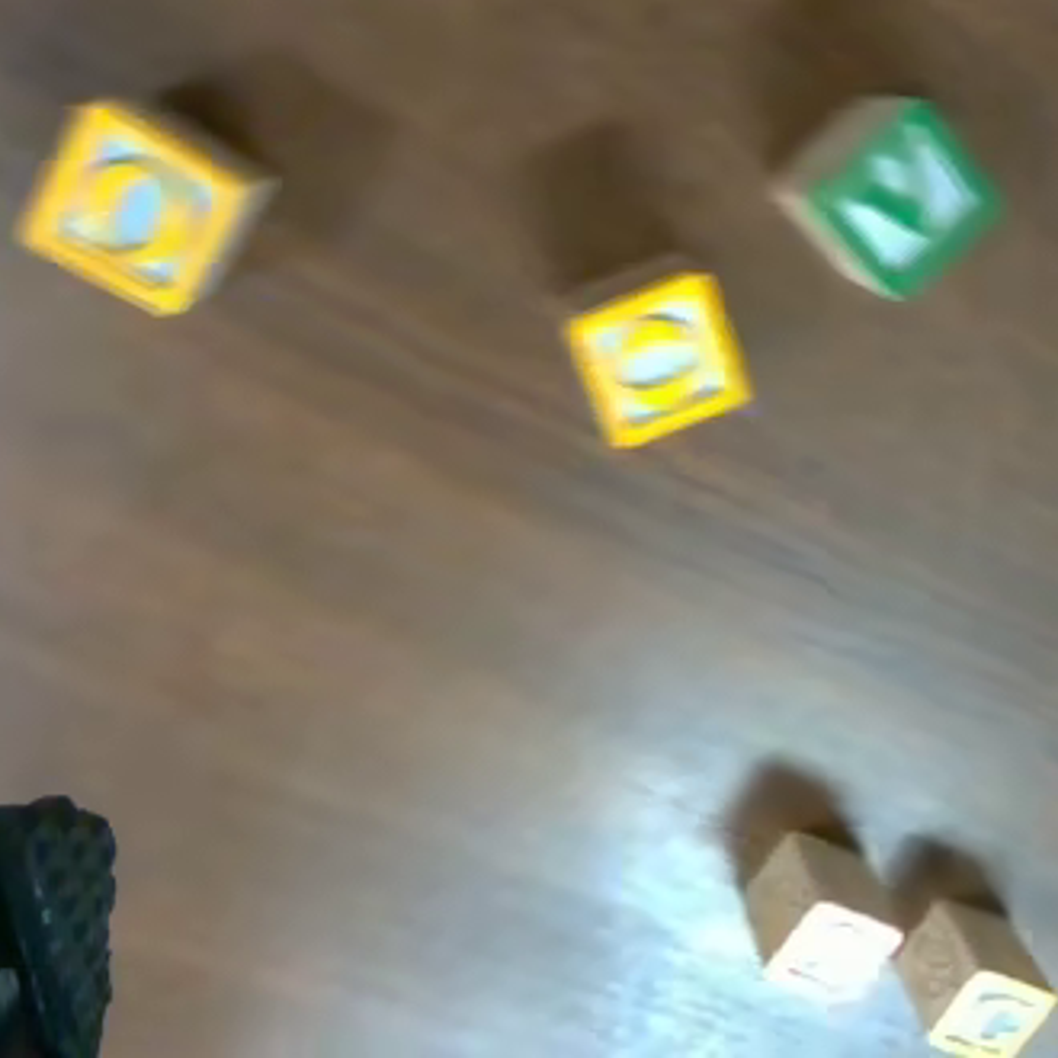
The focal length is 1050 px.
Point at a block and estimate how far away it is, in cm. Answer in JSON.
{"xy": [883, 190], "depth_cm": 21.3}
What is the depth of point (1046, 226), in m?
0.25
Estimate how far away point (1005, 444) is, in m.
0.27
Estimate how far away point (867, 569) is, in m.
0.28
